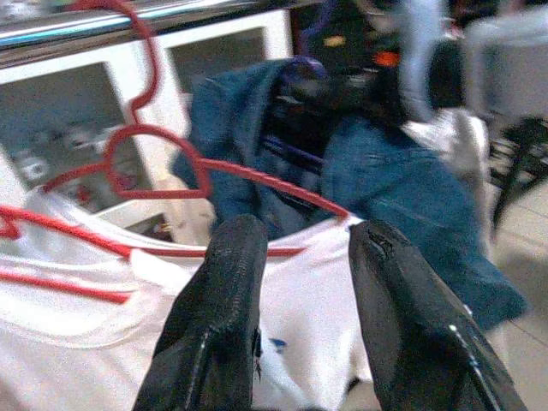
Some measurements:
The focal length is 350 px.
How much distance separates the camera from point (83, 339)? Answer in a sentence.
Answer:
Measured from the camera, point (83, 339) is 249 mm away.
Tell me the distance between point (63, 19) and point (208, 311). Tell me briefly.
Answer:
Straight-line distance, point (63, 19) to point (208, 311): 198 mm.
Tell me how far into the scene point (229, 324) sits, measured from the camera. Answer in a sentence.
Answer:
From the viewpoint of this photo, point (229, 324) is 61 mm away.
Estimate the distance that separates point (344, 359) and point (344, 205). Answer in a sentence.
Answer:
As the crow flies, point (344, 359) to point (344, 205) is 163 mm.
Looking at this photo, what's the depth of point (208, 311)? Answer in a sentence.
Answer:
The depth of point (208, 311) is 62 mm.
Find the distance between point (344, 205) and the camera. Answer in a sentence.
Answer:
The camera is separated from point (344, 205) by 281 mm.
